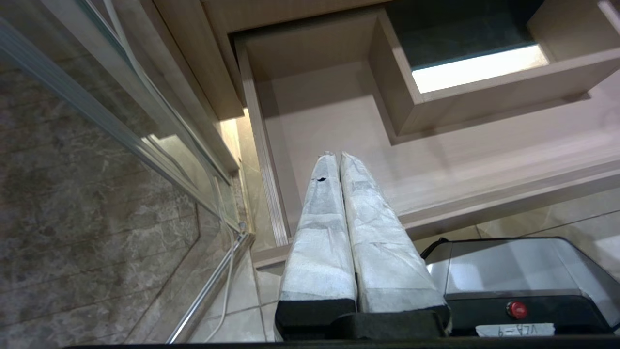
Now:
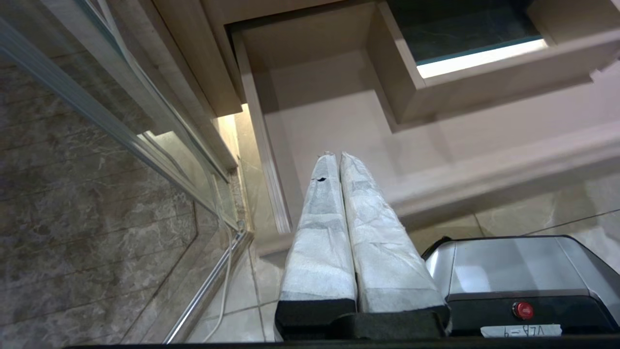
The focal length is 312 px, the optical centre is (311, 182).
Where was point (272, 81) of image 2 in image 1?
[273, 86]
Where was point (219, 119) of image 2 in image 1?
[221, 123]
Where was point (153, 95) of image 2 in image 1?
[159, 102]
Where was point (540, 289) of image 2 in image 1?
[533, 289]
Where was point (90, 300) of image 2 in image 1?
[95, 300]
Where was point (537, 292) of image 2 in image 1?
[531, 292]
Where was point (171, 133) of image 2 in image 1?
[175, 136]
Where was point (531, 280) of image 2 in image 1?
[524, 280]
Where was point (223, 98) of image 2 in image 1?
[225, 102]
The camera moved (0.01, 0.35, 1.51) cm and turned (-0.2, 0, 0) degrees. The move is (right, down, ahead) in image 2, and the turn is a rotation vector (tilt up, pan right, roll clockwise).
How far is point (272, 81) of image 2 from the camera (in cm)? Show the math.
Match in image 1: (273, 86)
Lens distortion: small
Without the rotation = (273, 86) rotated by (0.2, 0, 0) degrees = (273, 85)
Disparity in y = 85 - 81 = 4 px, too small to triangulate
Depth by eye ≈ 62.7 cm
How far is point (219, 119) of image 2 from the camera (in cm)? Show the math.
Match in image 1: (221, 123)
Lens distortion: small
Without the rotation = (221, 123) rotated by (0.2, 0, 0) degrees = (221, 122)
Disparity in y = 122 - 119 = 3 px, too small to triangulate
Depth by eye ≈ 68.0 cm
